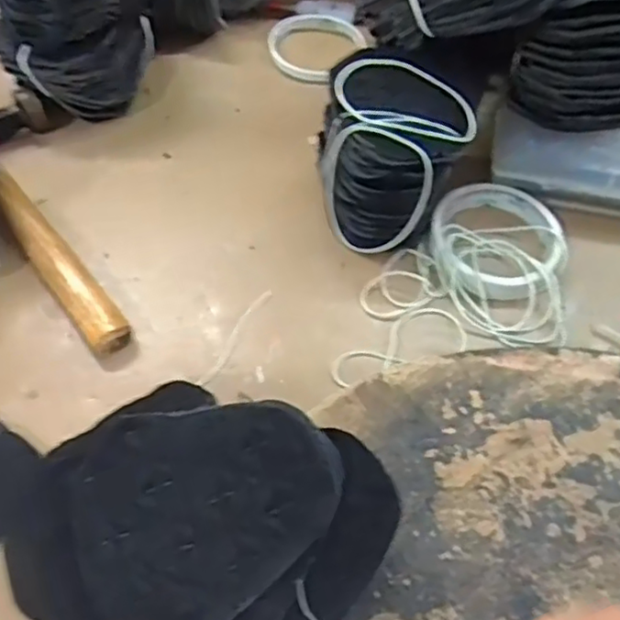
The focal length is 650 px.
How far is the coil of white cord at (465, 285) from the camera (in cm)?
44.1
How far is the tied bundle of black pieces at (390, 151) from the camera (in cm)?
44.4
